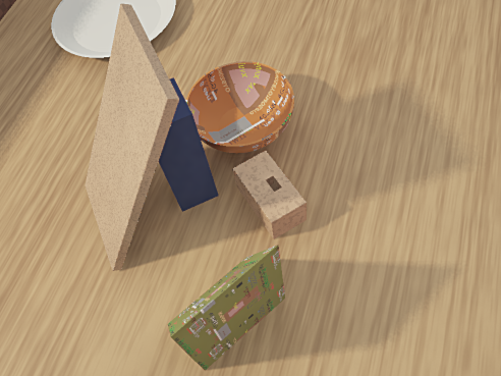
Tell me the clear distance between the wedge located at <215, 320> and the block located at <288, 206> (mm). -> 32 mm
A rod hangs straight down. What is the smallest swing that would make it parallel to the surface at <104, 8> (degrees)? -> 90°
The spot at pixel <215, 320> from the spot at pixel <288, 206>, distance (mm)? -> 137 mm
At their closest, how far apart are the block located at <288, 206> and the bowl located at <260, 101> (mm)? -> 7 mm
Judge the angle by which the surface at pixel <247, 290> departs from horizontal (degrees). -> 90°
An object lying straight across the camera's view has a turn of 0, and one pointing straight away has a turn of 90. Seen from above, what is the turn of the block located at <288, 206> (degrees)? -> 59°
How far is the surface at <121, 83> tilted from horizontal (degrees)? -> 59°
